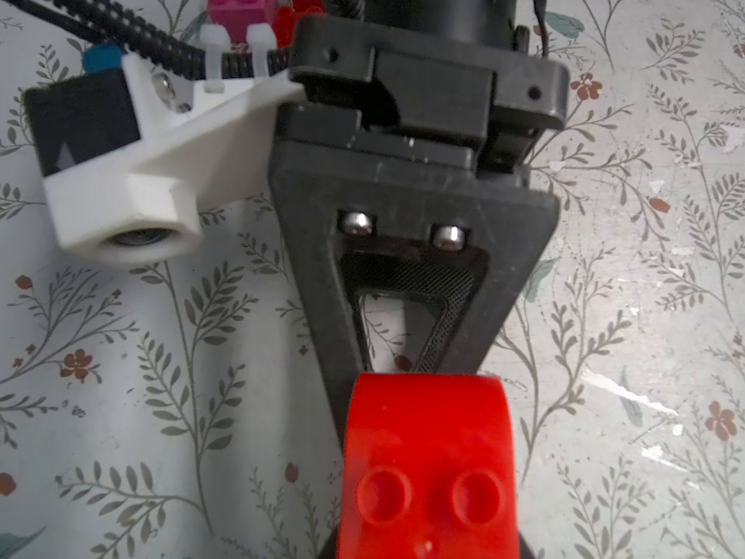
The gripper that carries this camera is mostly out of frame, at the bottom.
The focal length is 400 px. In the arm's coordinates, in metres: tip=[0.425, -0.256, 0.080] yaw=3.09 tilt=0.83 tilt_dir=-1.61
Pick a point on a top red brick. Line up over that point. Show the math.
Top red brick: pixel (426, 517)
Where the gripper would land: (422, 542)
Gap right in the picture ≈ 0.002 m
Gap up in the picture ≈ 0.007 m
Picture right, in the arm's axes = (cos(yaw), sin(yaw)) = (cos(3.09), sin(3.09)) = (-0.999, 0.052)
Picture up, in the arm's axes = (-sin(yaw), cos(yaw)) = (-0.052, -0.999)
Move = gap right · picture right + gap up · picture up = 0.002 · (-0.999, 0.052) + 0.007 · (-0.052, -0.999) = (-0.002, -0.007) m
Goal = tip + move = (0.425, -0.256) + (-0.002, -0.007) = (0.423, -0.263) m
Length of the move = √((-0.002)² + (-0.007)²) = 0.007 m
Lined up to begin with (within 0.02 m)? 0.007 < 0.02, so yes
